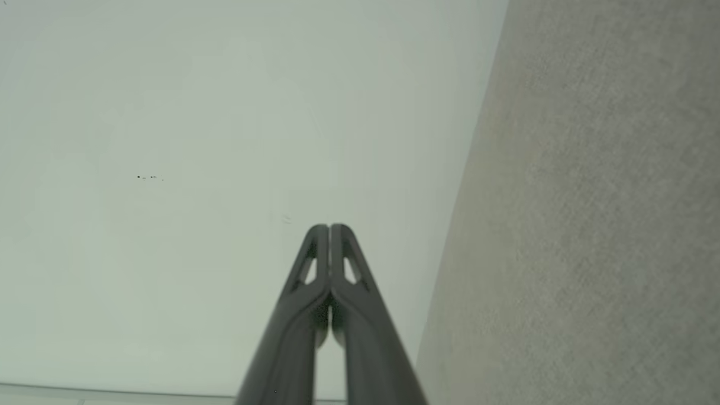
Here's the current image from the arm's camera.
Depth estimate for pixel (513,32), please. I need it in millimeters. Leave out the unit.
302
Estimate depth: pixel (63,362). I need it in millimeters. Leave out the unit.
875
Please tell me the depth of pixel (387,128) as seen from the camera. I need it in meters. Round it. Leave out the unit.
0.60
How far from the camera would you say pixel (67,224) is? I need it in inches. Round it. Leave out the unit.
26
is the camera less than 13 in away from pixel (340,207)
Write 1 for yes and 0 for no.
0
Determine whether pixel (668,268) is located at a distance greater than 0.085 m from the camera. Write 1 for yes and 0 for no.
1
